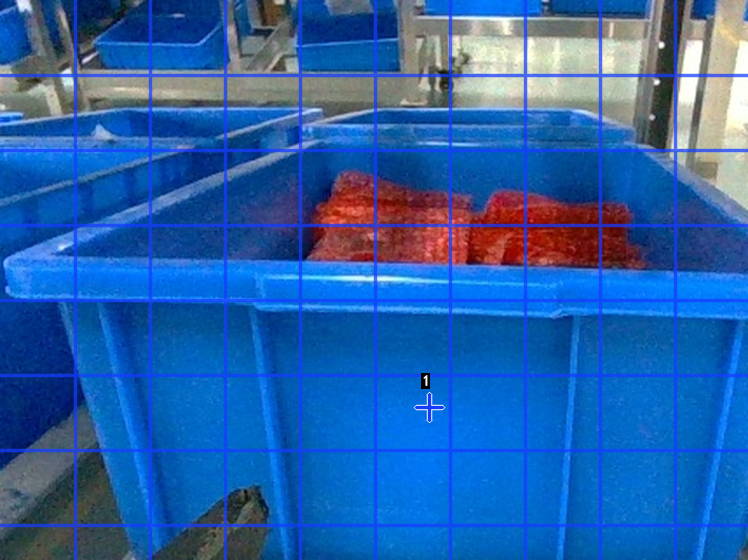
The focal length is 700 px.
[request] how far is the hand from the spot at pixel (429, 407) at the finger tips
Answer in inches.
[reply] around 8.1 in
